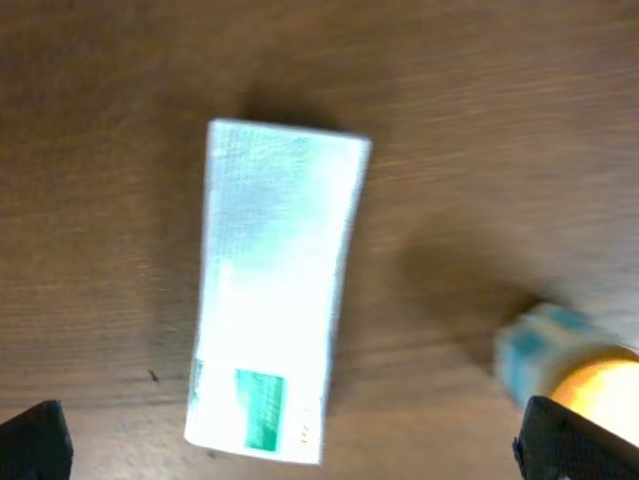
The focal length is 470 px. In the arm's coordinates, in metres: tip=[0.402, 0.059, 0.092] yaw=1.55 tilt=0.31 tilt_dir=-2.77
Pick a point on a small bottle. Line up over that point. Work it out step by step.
Small bottle: pixel (566, 361)
Spot straight below the gripper: (320, 321)
Gap right in the image: about 0.076 m
Gap up in the image: about -0.004 m
Image right, in the arm's axes = (cos(yaw), sin(yaw)) = (cos(1.55), sin(1.55)) = (0.021, 1.000)
Image up, in the arm's axes = (-sin(yaw), cos(yaw)) = (-1.000, 0.021)
Move = gap right * image right + gap up * image up = 0.076 * (0.021, 1.000) + (-0.004) * (-1.000, 0.021) = (0.006, 0.076) m
Goal = tip + move = (0.402, 0.059) + (0.006, 0.076) = (0.408, 0.135) m
Length of the move = sqrt(0.006^2 + 0.076^2) = 0.076 m
Lined up before the move (within 0.02 m)? 0.076 >= 0.02, so no
